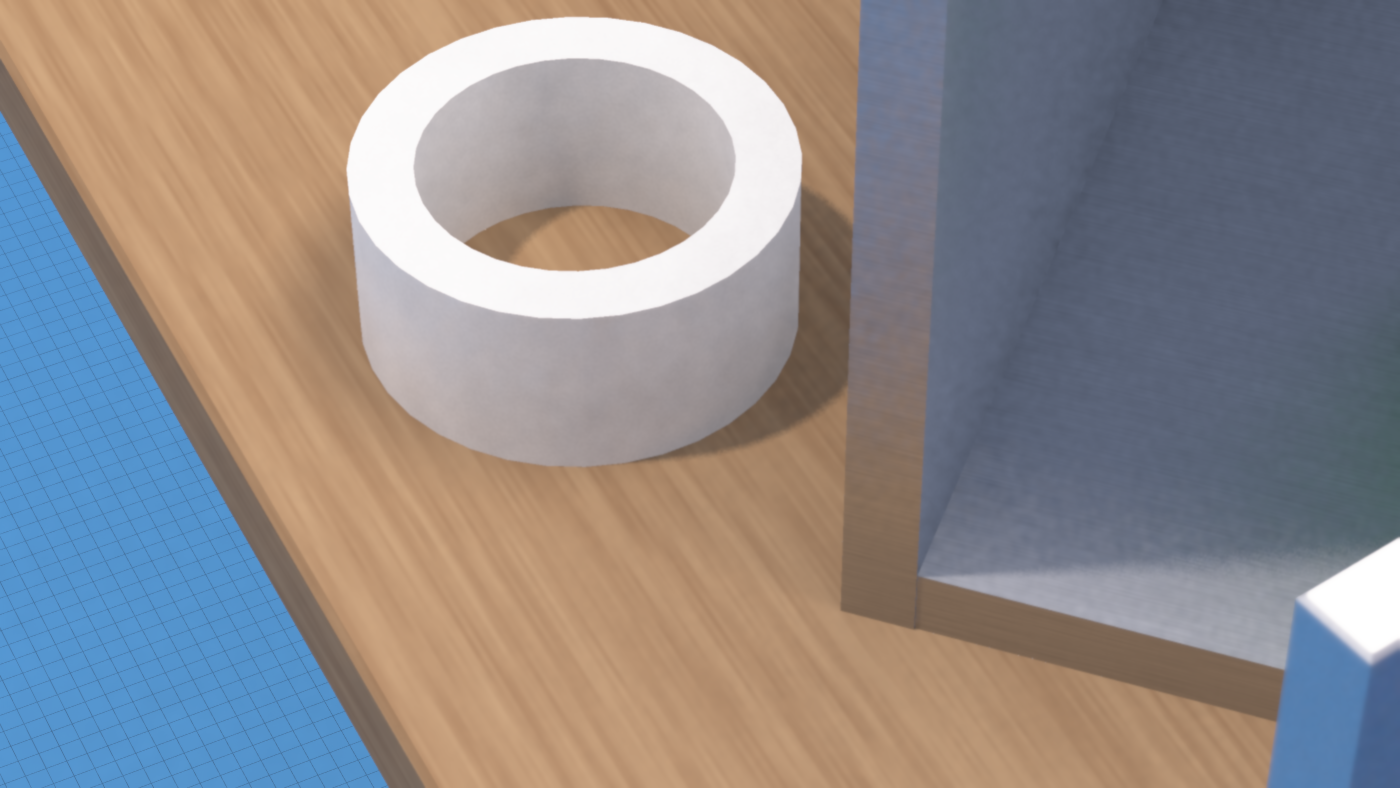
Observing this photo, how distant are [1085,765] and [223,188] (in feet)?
0.912

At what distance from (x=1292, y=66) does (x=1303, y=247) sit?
68 mm

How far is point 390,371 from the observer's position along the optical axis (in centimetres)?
92.5

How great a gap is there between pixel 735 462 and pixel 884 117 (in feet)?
0.521

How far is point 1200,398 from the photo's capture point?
906mm

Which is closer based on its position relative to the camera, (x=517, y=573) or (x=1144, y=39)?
(x=517, y=573)

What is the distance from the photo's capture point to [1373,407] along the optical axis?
90.4 cm

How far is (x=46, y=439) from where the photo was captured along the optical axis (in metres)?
1.787

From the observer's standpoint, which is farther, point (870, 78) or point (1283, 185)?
point (1283, 185)

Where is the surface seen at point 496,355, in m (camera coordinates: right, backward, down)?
(-0.047, -0.893, -0.009)

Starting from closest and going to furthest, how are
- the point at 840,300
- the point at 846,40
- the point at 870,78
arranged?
1. the point at 870,78
2. the point at 840,300
3. the point at 846,40

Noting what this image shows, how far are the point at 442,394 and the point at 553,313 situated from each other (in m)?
0.044

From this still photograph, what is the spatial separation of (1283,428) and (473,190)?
208mm

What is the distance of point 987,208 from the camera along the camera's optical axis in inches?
33.16

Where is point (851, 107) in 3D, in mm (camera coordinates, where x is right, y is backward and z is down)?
(39, -1006, -74)

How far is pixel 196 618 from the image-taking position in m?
1.709

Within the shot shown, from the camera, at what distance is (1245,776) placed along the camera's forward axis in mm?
848

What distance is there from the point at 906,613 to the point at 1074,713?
44 mm

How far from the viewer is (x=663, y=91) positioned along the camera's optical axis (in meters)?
0.945

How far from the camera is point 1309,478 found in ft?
2.912

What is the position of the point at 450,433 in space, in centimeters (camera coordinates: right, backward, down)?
(-5.9, -92.0, 0.9)

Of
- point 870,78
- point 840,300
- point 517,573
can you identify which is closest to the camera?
point 870,78
